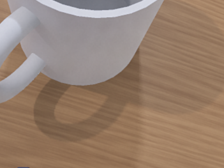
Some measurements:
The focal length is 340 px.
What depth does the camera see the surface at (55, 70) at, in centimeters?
It's 19.5 cm away.
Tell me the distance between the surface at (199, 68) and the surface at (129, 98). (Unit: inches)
Straight line: 2.1 in.
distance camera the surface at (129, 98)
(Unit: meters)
I'd say 0.216 m.
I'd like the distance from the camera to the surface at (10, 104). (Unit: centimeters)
20.6 cm.
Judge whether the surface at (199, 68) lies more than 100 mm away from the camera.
Yes.
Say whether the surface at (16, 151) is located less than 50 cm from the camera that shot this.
Yes.
